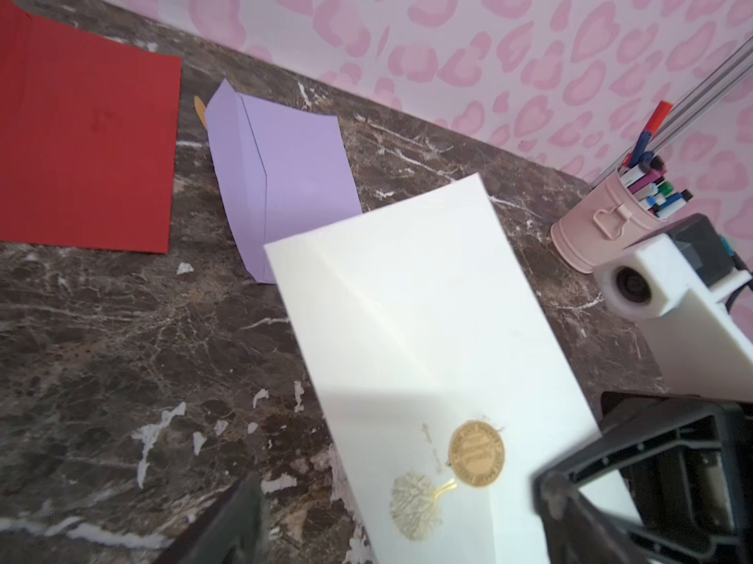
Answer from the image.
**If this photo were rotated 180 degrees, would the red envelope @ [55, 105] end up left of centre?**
No

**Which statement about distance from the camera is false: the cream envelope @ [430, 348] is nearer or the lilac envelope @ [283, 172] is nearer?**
The lilac envelope is nearer

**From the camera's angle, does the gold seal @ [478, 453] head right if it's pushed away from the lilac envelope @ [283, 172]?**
Yes

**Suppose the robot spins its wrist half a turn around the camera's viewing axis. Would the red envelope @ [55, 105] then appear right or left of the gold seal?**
Right

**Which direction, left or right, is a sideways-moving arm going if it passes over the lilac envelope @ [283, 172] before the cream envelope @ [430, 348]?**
Right

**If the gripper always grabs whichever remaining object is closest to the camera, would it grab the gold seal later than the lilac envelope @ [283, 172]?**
No

